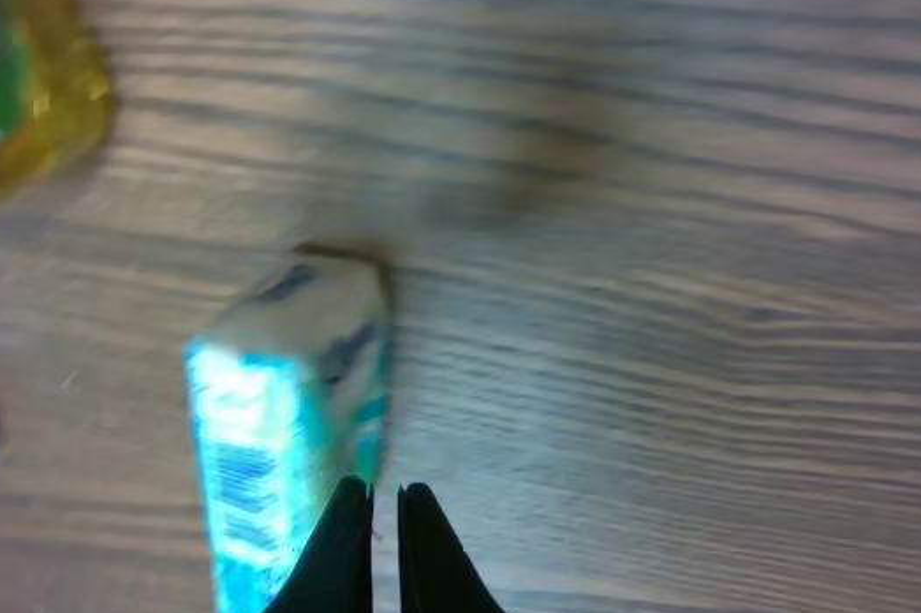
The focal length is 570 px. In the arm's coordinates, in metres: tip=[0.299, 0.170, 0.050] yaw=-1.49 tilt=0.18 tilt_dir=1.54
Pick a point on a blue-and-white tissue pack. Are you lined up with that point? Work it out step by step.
Blue-and-white tissue pack: at (287, 360)
Going straight down, the gripper lands at: (443, 349)
Gap right in the image ≈ -0.021 m
Gap up in the image ≈ 0.023 m
Image right, in the arm's axes = (cos(yaw), sin(yaw)) = (cos(-1.49), sin(-1.49)) = (0.081, -0.997)
Image up, in the arm's axes = (-sin(yaw), cos(yaw)) = (0.997, 0.081)
Move = gap right × image right + gap up × image up = -0.021 × (0.081, -0.997) + 0.023 × (0.997, 0.081) = (0.021, 0.023) m
Target = tip + move = (0.299, 0.170) + (0.021, 0.023) = (0.320, 0.193) m
Length of the move = √(0.021² + 0.023²) = 0.031 m
Lined up (within 0.02 m)? 0.031 ≥ 0.02, so no
